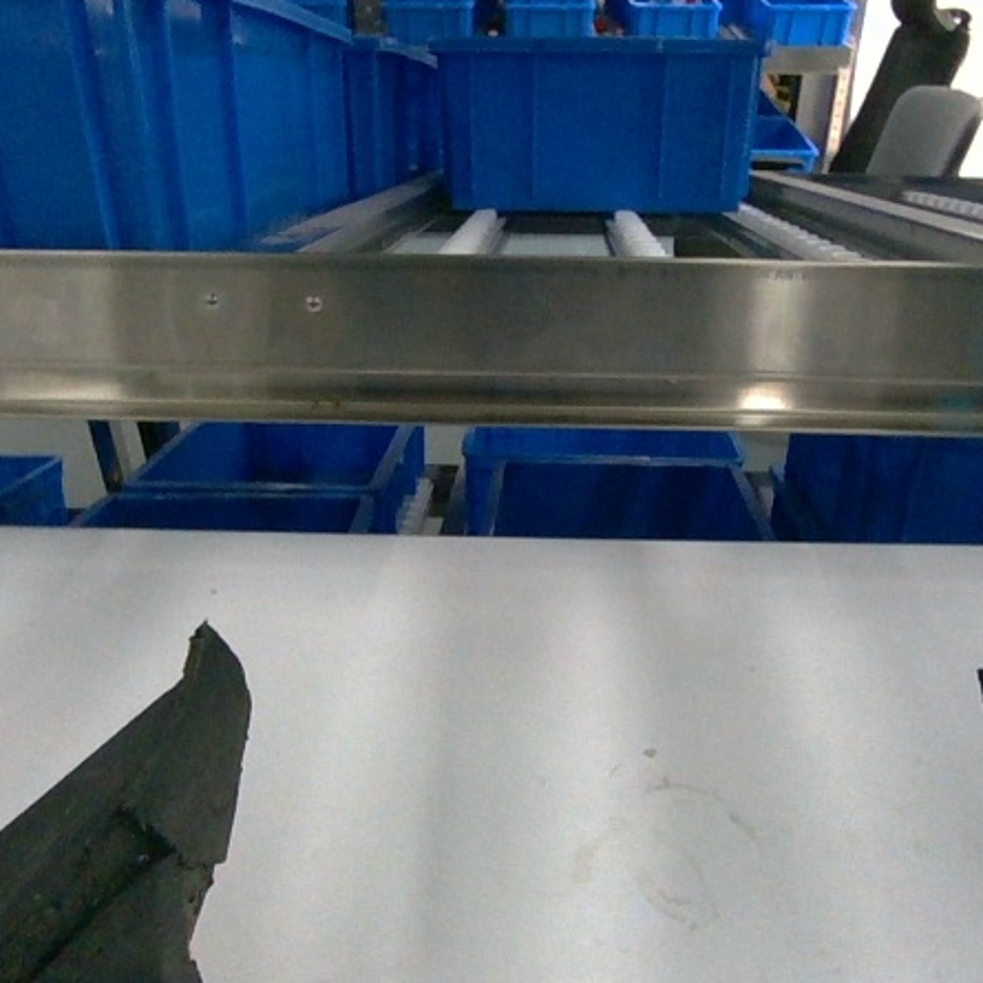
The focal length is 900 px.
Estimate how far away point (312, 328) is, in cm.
50.4
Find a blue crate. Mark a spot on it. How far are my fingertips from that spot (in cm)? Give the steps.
Where the fingertips would meet: pixel (620, 684), depth ~ 10.0 cm
Blue crate: pixel (672, 98), depth ~ 89.7 cm
Forward = object depth - fingertip depth = 89.7 - 10.0 = 79.7 cm
Right of the fingertips ~ 12.2 cm
Down from the fingertips ~ -40.9 cm
Straight-line distance = sqrt(forward**2 + right**2 + down**2) = sqrt(79.7**2 + 12.2**2 + (-40.9)**2) = 90.4 cm
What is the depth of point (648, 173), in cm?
93.1
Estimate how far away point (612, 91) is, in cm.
89.4
